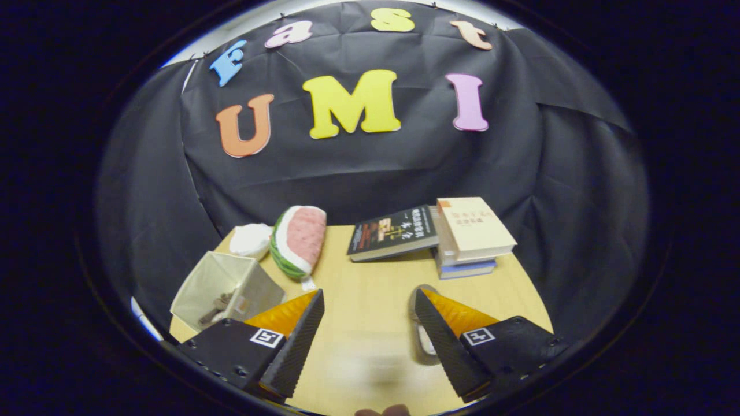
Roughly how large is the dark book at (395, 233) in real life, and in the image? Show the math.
Actual size ≈ 25.9 cm
Opposite edges: (350, 245), (433, 224)
Apparent size = √((433 − 350)² + (245 − 224)²) = 86 px
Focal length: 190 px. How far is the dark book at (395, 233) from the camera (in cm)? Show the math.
Distance from the camera = focal length × actual size / apparent size = 190 × 25.9 / 86 = 57.2 cm
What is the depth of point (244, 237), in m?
0.513
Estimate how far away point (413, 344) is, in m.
0.274
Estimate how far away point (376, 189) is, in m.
0.771
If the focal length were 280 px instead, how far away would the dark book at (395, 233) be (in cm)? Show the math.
Distance from the camera = focal length × actual size / apparent size = 280 × 25.9 / 86 = 84.3 cm
